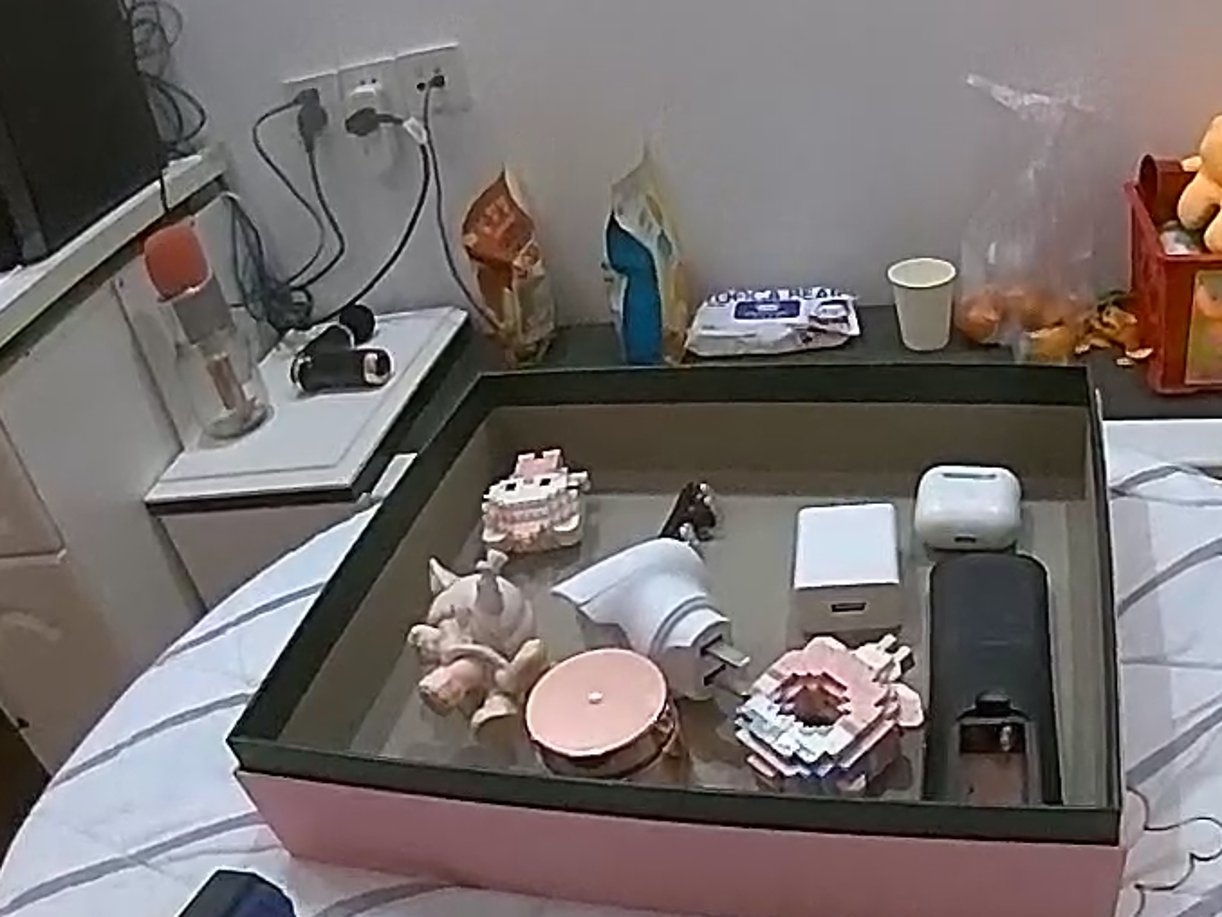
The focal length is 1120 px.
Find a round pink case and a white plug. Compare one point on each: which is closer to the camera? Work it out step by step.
Round pink case: pixel (603, 712), depth ≈ 33.2 cm
White plug: pixel (639, 609), depth ≈ 37.5 cm
Comparison: 33.2 < 37.5
Closer: round pink case
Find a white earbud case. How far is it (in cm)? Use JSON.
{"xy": [973, 500], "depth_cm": 44.1}
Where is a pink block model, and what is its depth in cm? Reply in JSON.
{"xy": [825, 717], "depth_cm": 36.6}
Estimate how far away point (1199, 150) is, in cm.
105.2
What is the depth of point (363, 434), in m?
1.183
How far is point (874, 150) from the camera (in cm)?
121.2
